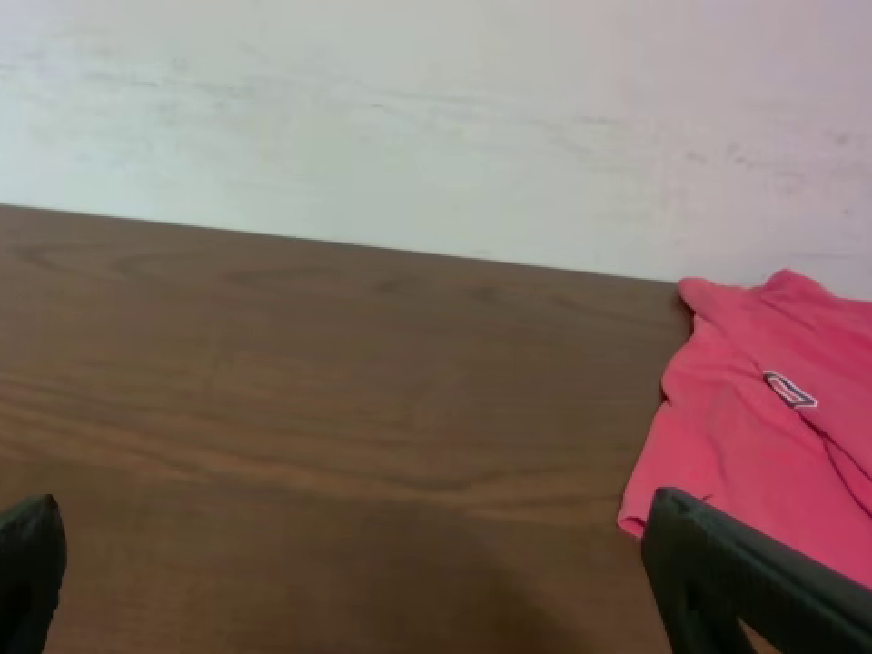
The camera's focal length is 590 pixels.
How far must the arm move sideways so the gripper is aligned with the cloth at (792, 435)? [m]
right: 0.306 m
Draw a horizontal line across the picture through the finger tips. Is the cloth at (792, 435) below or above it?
above
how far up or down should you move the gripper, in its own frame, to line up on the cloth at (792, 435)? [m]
down: 0.166 m
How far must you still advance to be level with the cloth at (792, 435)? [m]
0.267 m
